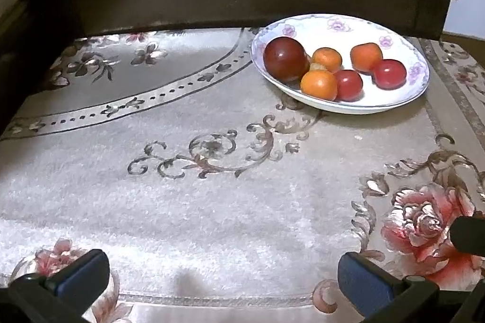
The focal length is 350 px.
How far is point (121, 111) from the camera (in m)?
0.322
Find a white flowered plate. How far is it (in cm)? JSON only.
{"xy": [315, 30], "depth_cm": 37.2}
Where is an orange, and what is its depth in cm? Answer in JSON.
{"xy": [320, 84], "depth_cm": 28.0}
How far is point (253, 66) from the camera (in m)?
0.361
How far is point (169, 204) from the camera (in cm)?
24.8
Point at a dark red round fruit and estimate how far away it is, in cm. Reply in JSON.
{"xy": [286, 61], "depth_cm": 28.8}
